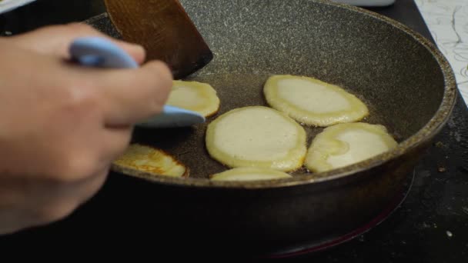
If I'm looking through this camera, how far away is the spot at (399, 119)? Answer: ~560 mm
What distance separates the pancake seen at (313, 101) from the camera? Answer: ~576 mm
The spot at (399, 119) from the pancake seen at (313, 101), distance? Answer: ~66 mm
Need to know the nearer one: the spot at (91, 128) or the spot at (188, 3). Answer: The spot at (91, 128)
